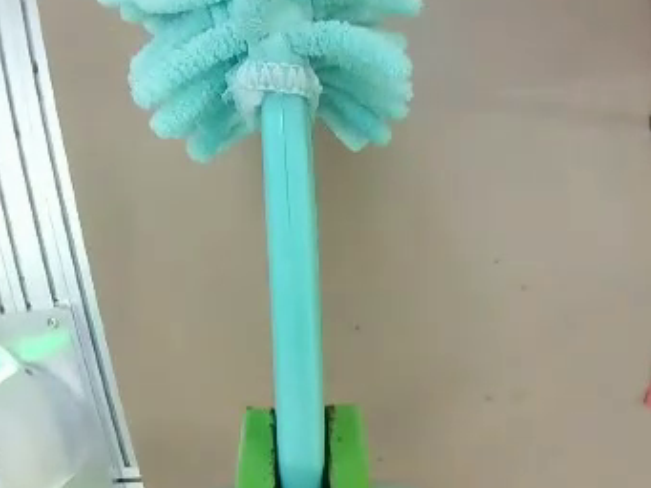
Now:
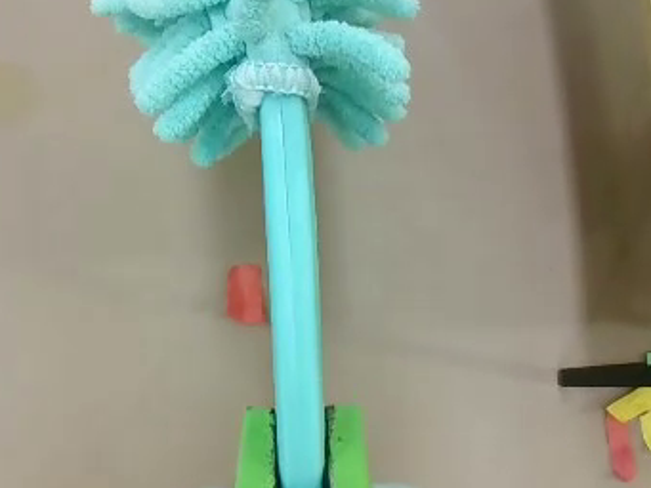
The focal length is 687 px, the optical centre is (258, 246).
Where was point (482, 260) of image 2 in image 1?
[567, 14]
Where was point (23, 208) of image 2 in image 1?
[107, 28]
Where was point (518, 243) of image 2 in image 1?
out of view
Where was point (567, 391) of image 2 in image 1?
out of view
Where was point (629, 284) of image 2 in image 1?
out of view
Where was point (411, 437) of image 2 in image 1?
[520, 190]
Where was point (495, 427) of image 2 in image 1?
[595, 174]
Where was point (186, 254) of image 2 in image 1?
hidden
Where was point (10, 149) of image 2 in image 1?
out of view
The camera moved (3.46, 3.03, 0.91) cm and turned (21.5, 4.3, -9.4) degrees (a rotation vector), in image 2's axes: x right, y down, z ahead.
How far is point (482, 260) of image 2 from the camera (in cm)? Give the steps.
Match in image 1: (567, 14)
Lens distortion: too large to triangulate
Depth by eye ≈ 41.9 cm
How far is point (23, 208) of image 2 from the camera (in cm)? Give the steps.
Match in image 1: (107, 28)
Lens distortion: too large to triangulate
Depth by eye ≈ 44.0 cm
